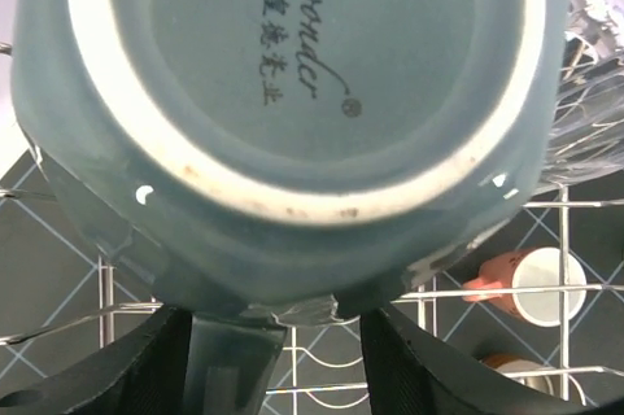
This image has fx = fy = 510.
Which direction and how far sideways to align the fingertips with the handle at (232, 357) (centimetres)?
left: 1.0cm

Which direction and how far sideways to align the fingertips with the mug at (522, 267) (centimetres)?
right: 21.0cm

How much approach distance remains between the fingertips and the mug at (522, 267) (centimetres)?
18.5cm

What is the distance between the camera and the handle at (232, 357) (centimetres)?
12.0cm

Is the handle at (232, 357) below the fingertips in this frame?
yes

